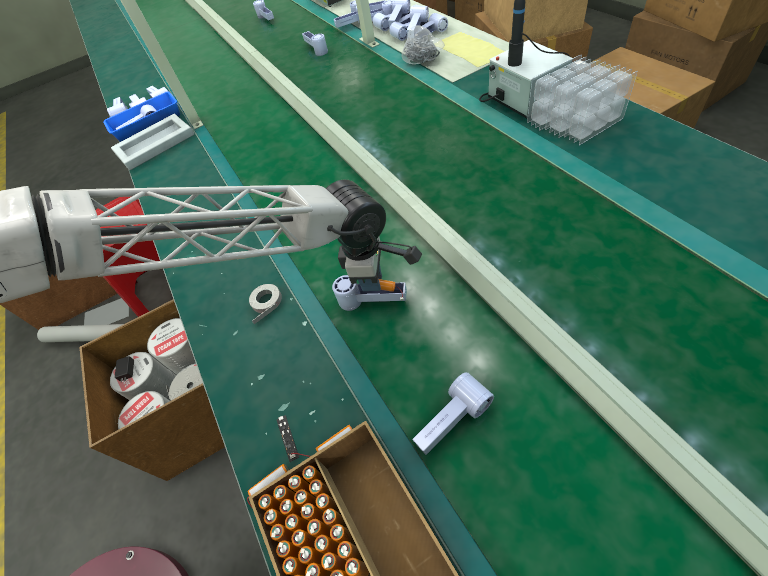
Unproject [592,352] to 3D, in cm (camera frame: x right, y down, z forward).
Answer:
(38.9, 12.0, 79.9)

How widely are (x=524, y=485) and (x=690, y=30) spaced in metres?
2.49

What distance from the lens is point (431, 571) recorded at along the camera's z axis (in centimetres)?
63.1

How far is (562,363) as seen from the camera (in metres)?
0.77

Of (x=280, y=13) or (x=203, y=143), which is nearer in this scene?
(x=203, y=143)

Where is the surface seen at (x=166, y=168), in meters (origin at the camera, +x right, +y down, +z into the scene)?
(-0.714, -0.392, 1.406)

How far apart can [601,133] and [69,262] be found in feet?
4.04

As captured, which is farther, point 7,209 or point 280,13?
point 280,13

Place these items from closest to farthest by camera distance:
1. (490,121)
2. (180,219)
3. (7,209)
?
(7,209) → (180,219) → (490,121)

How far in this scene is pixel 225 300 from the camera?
3.344ft

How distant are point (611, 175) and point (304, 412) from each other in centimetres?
91.8

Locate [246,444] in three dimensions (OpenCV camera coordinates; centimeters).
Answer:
(-25.6, 29.1, 79.7)

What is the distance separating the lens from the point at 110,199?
8.797 ft

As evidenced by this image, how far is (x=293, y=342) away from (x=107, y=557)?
1127 millimetres

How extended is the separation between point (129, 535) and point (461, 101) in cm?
181.6

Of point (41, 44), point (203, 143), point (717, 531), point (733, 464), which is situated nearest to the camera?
point (717, 531)

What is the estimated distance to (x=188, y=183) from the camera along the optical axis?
1335 millimetres

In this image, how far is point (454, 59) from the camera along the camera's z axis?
5.017 ft

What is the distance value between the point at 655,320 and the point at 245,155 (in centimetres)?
122.0

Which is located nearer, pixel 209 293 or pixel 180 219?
pixel 180 219

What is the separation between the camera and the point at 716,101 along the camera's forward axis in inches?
90.98

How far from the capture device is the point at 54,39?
384.2 cm

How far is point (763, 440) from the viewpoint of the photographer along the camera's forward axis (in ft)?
2.20
